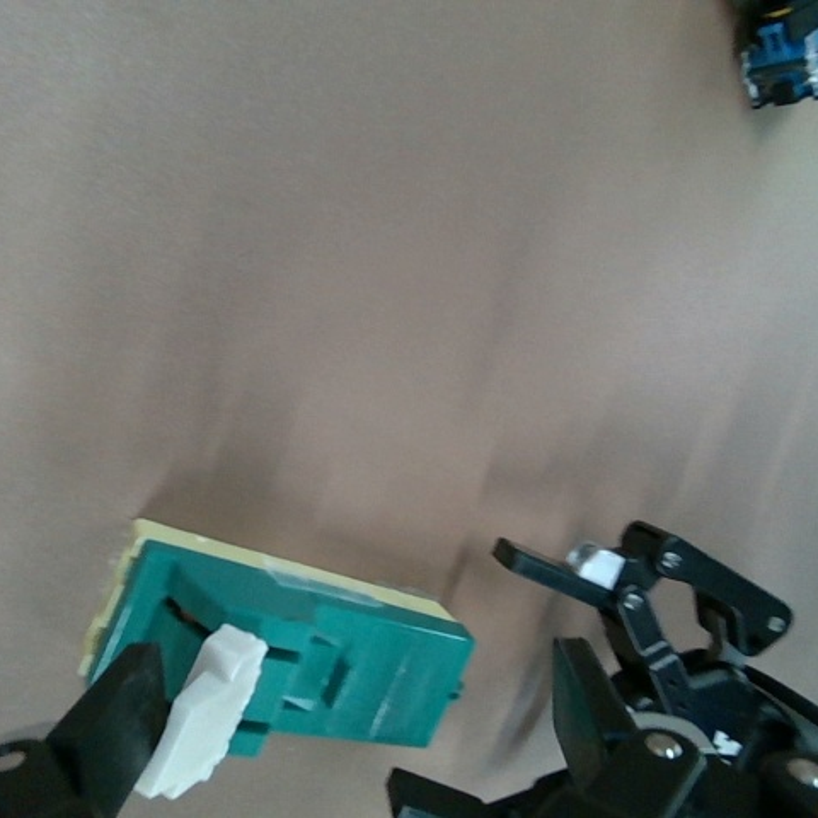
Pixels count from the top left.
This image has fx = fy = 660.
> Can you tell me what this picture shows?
A black robotic gripper is over a plain brownish-grey surface, with a green plastic box-like object with a pale yellow edge near it and part of a blue and black object in the far corner.
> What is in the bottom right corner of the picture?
Black mechanical gripper parts
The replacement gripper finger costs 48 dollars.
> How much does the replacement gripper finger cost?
48 dollars
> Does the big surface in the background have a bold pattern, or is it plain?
It is plain brownish-grey, with only soft streaks of shadow and light.
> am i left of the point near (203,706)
no
